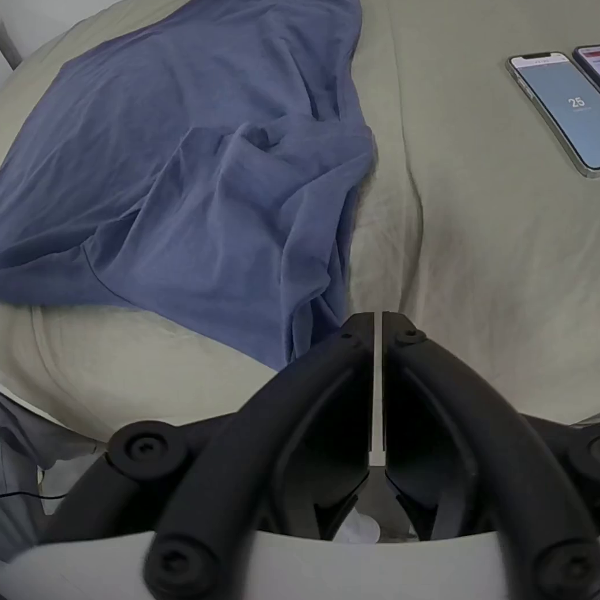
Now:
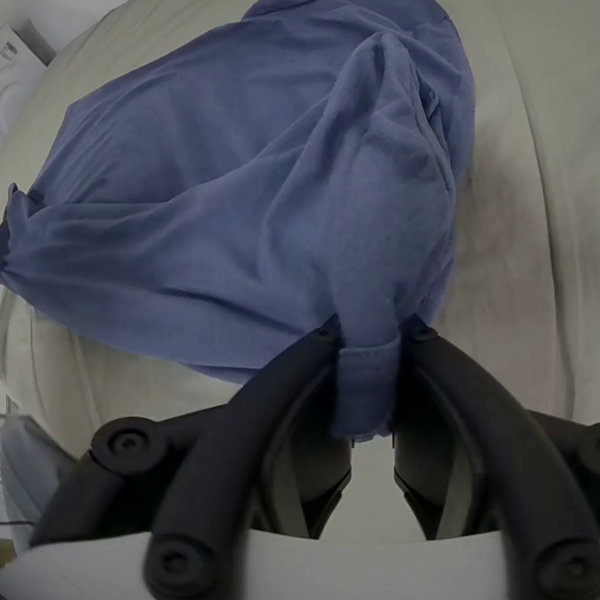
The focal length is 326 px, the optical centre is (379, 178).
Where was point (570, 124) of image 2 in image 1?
[426, 61]
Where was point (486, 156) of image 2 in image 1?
[362, 80]
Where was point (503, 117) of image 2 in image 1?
[378, 59]
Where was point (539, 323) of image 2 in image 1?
[392, 165]
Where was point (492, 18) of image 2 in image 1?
[384, 8]
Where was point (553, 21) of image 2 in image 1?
[429, 7]
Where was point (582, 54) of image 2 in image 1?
[446, 24]
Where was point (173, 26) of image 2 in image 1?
[143, 26]
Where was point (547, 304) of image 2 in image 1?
[398, 154]
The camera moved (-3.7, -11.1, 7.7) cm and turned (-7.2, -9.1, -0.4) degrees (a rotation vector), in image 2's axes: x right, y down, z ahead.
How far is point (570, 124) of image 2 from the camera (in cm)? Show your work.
Same point in image 1: (426, 61)
Lens distortion: too large to triangulate
Depth ≈ 19.4 cm
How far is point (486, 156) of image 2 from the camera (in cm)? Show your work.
Same point in image 1: (362, 80)
Lens distortion: small
With the camera's turn undone = (362, 80) rotated by (7.2, 9.1, 0.4) degrees = (415, 33)
Parallax in y = 33 - 156 = -123 px
Pixels from centre = 33 - 178 = -145 px
Depth = (focal length · move down - pixels from centre · move ahead) / parallax = (326 · (-11.1) - (-145) · 7.7) / (-123) = (-3618.6 - (-1116.5)) / (-123) = -2502.1 / (-123) = 20.3 cm
